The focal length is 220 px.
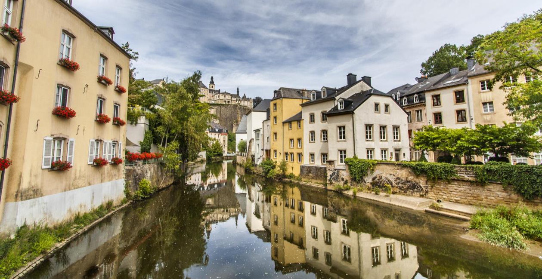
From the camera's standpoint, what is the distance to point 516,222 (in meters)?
9.48

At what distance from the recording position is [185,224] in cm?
1220

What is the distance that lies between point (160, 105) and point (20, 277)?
72.5ft

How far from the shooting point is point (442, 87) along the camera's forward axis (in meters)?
24.2

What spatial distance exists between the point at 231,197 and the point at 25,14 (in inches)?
670

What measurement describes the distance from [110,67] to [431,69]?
48615 millimetres

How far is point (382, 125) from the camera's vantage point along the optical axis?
22.0 meters

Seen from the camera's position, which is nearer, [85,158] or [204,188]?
[85,158]

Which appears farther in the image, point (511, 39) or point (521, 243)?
point (511, 39)

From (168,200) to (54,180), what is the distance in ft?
30.0

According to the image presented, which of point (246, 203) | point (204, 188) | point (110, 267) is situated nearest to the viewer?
point (110, 267)

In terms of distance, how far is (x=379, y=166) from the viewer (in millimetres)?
18578

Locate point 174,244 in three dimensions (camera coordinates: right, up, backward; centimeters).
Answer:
(-415, -454, -948)

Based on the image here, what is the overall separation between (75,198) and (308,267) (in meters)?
10.7

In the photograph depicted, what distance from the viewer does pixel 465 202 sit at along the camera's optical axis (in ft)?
44.4

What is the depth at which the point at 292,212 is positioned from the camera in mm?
15234

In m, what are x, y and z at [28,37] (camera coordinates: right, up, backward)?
(-8.49, 3.57, -7.68)

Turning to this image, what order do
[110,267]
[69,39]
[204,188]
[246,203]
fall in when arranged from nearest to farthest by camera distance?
[110,267] < [69,39] < [246,203] < [204,188]

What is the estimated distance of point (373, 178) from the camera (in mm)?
18844

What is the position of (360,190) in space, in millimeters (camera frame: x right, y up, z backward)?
(7913, -4468, -19266)

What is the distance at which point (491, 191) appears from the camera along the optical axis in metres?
12.5

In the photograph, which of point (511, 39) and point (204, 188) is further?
point (204, 188)

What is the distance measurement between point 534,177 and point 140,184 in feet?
77.8
